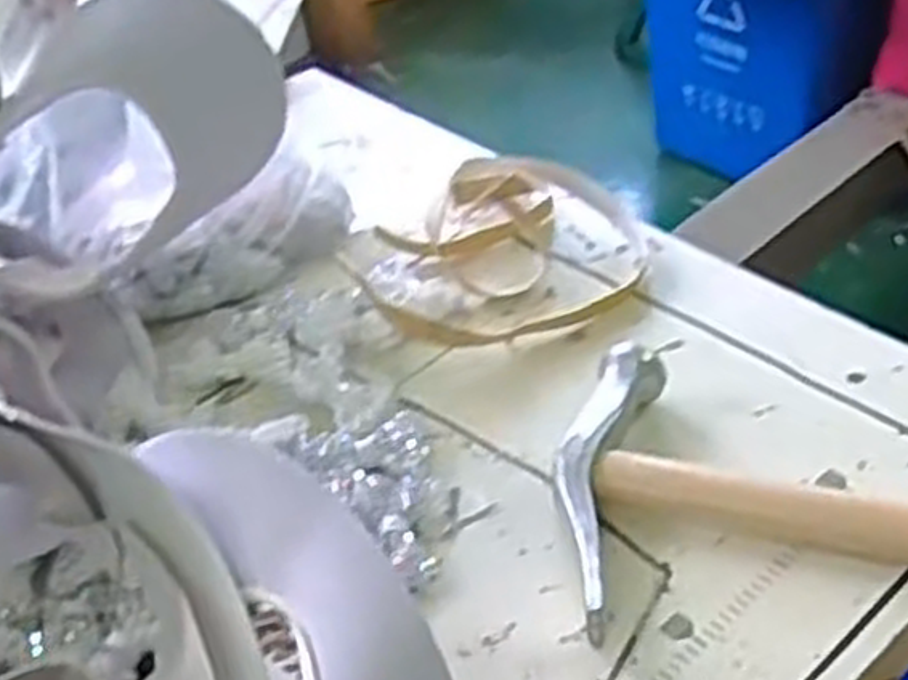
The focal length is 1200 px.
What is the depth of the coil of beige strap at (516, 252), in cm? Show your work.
Endpoints: (347, 262), (649, 260)
True size: about 15.2 cm
Size in pixels = sqrt((649 - 347)^2 + (262 - 260)^2) = 302 px
Distance = focal length * true size / size in pixels = 1200 * 15.2 / 302 = 60.4 cm
